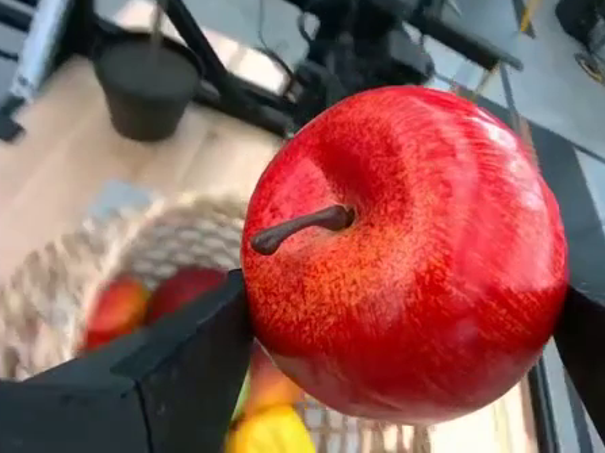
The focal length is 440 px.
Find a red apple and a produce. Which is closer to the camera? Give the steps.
Red apple: at (406, 296), depth ≈ 8.0 cm
Produce: at (115, 319), depth ≈ 37.2 cm
Comparison: 8.0 < 37.2
Closer: red apple
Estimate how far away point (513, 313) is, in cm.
8.2
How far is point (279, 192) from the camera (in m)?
0.099
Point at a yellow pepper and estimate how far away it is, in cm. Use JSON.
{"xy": [271, 432], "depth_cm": 35.9}
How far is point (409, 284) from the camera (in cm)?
8.0
